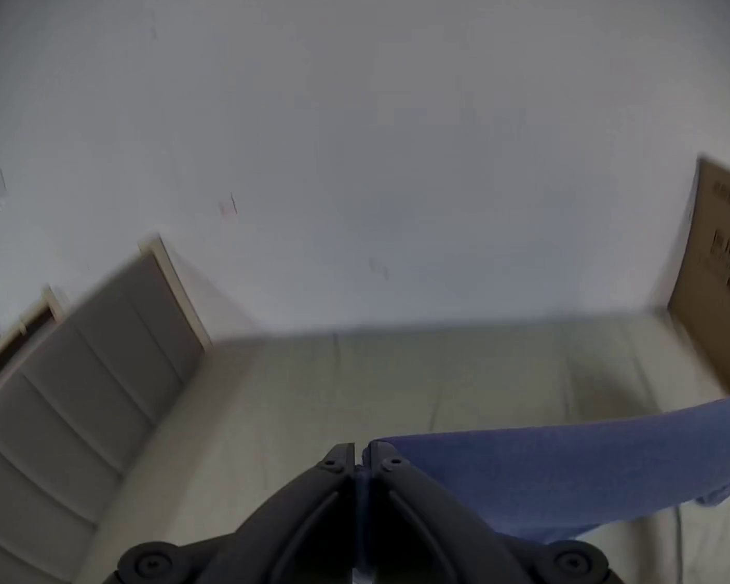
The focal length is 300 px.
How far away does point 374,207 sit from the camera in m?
0.622

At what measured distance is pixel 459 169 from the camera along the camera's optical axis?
55.4cm

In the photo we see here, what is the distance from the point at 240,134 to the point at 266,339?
519 mm

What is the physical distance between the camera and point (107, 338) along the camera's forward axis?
498 mm

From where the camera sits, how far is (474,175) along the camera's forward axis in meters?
0.555

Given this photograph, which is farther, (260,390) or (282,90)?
(260,390)

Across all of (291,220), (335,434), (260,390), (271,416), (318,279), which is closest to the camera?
(335,434)

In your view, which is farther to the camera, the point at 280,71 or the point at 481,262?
the point at 481,262

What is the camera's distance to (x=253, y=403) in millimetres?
564

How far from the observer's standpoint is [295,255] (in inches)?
27.76

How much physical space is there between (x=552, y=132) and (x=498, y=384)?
52.6 centimetres

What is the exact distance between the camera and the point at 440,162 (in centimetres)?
55.3

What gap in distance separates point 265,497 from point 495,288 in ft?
2.175

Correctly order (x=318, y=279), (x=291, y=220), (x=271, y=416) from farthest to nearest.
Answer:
(x=318, y=279)
(x=291, y=220)
(x=271, y=416)

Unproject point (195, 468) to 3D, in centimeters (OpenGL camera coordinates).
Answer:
(-32.4, -32.7, -43.1)

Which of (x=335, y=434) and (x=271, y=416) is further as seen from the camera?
(x=271, y=416)

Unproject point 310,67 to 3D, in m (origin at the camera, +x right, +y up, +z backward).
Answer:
(-0.104, 0.447, -0.472)

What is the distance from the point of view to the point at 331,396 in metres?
0.553

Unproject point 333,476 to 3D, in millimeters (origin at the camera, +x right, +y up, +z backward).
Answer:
(-10, -58, -81)

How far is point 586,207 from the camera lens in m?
0.540

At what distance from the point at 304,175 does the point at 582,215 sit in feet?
2.065

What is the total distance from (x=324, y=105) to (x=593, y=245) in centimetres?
68.2

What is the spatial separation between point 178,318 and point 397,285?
0.626 m
